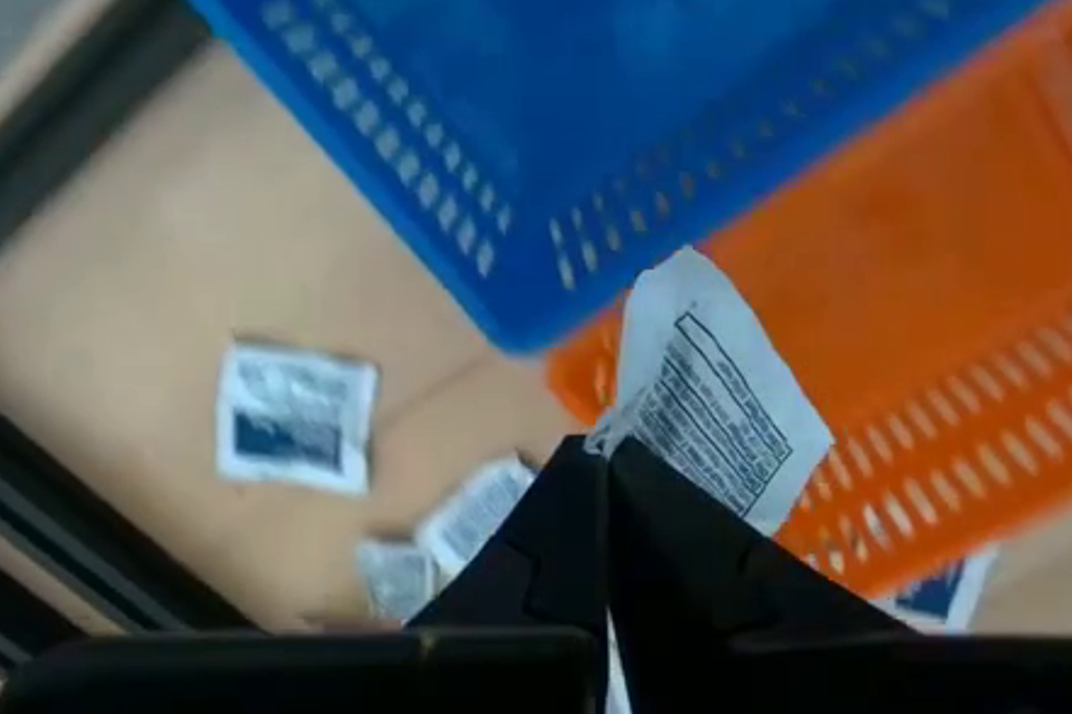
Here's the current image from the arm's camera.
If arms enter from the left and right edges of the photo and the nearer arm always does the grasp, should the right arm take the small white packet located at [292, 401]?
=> no
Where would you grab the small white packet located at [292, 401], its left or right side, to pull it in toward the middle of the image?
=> right
